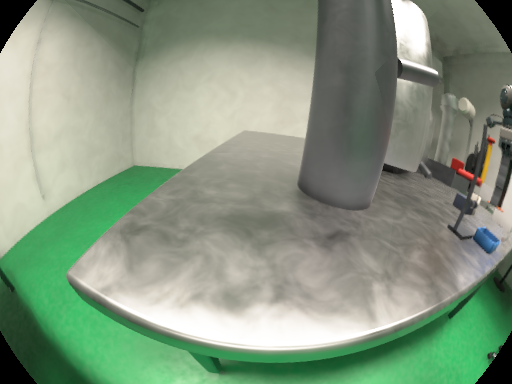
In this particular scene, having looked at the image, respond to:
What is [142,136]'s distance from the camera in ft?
9.078

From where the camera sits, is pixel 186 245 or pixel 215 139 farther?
pixel 215 139

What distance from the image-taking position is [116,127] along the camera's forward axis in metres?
2.261

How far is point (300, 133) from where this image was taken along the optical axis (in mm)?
2666

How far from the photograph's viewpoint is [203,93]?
245.9cm

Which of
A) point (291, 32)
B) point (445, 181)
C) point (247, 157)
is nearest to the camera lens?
point (247, 157)

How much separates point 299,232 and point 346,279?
0.292 ft

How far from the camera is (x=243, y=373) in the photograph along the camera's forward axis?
0.503 m

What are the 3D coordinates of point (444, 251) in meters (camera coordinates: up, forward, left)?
(-0.108, 0.170, -0.341)

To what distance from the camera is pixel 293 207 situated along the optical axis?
28.3cm

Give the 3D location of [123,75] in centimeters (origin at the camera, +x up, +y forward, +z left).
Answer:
(207.2, 199.0, 235.7)

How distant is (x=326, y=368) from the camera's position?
1.673 feet

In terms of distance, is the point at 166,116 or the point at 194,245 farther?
the point at 166,116

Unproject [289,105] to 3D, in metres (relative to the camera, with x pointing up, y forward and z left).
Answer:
(1.358, 2.494, -0.526)

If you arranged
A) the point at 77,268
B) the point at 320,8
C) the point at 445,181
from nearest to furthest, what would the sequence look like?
1. the point at 77,268
2. the point at 320,8
3. the point at 445,181

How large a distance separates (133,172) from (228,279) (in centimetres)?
336.4

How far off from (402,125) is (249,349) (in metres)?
0.874

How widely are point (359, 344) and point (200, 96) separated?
309.2cm

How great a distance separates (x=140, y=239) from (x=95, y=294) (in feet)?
0.285

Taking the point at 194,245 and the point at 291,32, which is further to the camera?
the point at 291,32

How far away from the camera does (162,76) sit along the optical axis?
2311 millimetres

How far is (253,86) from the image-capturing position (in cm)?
239.7

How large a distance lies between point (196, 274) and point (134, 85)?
12.473 feet
